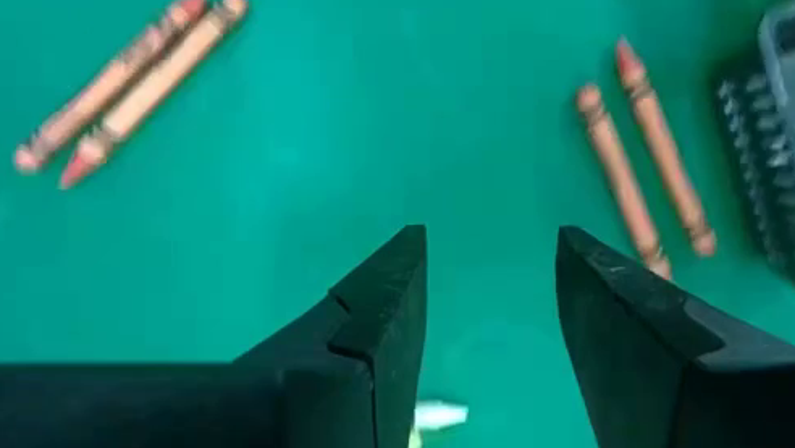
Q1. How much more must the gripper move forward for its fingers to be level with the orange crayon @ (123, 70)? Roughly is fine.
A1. Approximately 9 cm.

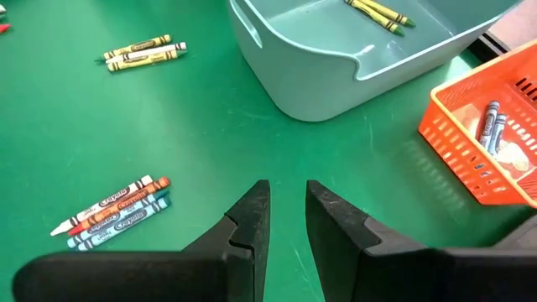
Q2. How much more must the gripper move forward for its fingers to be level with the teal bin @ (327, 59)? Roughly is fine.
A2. Approximately 8 cm.

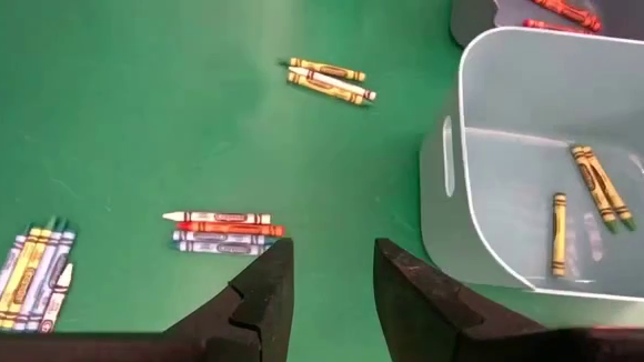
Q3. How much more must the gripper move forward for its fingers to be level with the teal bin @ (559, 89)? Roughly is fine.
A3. Approximately 22 cm.

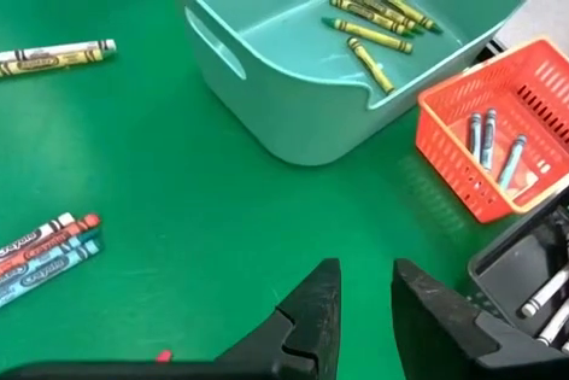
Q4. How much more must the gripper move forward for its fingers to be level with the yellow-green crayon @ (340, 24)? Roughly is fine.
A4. Approximately 32 cm.

